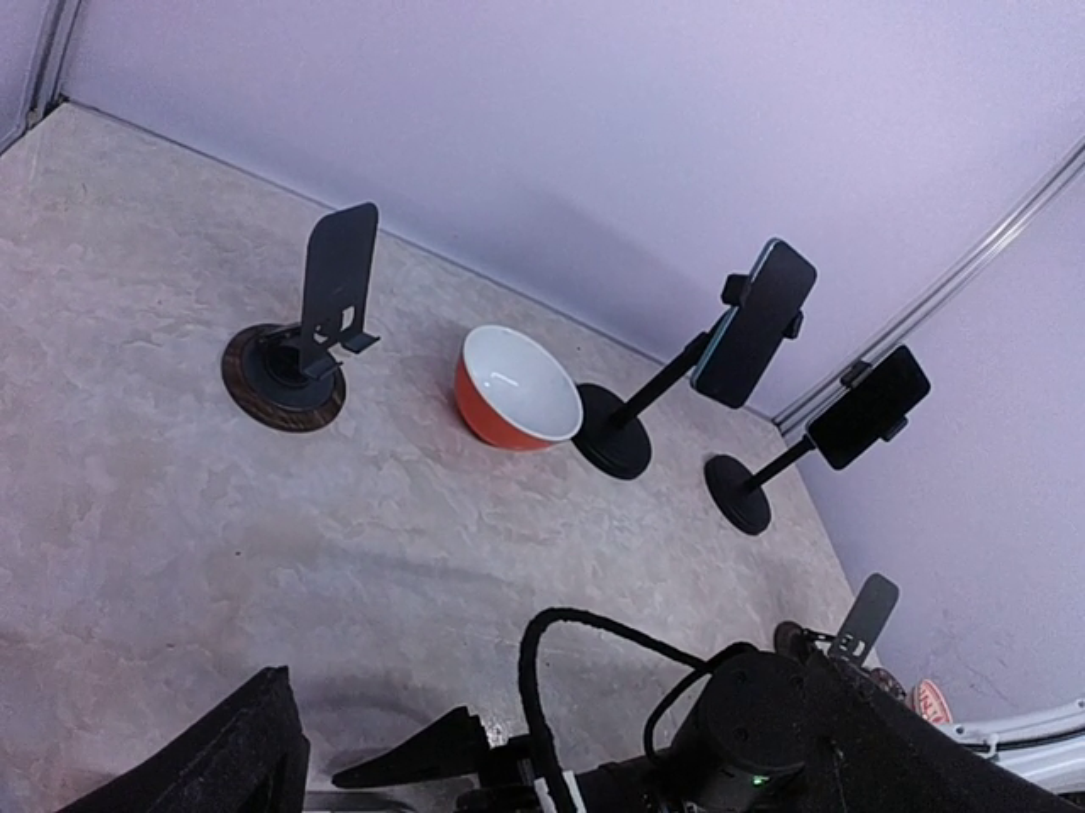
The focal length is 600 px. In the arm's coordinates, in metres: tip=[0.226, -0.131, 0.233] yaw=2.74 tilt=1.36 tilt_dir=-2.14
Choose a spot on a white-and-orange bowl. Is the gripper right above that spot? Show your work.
White-and-orange bowl: at (526, 381)
Going straight down, the gripper lands at: (253, 807)
Error right in the picture ≈ 0.128 m
Error up in the picture ≈ 0.369 m
Picture right, in the arm's axes = (cos(yaw), sin(yaw)) = (cos(2.74), sin(2.74)) = (-0.920, 0.391)
Picture up, in the arm's axes = (-sin(yaw), cos(yaw)) = (-0.391, -0.920)
Move = error right × picture right + error up × picture up = 0.128 × (-0.920, 0.391) + 0.369 × (-0.391, -0.920) = (-0.262, -0.289) m
New position = tip + move = (0.226, -0.131) + (-0.262, -0.289) = (-0.036, -0.420) m
Length of the move = √((-0.262)² + (-0.289)²) = 0.390 m
Lined up (within 0.02 m)? 0.390 ≥ 0.02, so no
